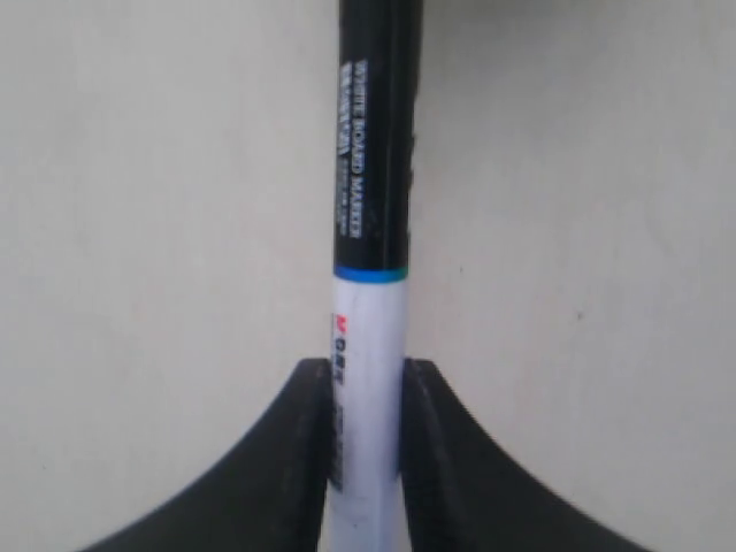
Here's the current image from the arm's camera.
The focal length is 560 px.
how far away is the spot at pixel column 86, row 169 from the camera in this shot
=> 17.7 centimeters.
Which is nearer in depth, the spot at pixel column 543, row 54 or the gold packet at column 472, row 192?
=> No gold packet in this image.
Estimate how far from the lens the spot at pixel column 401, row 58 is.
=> 9.0 centimeters.
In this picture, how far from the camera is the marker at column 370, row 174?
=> 9.3 centimeters.
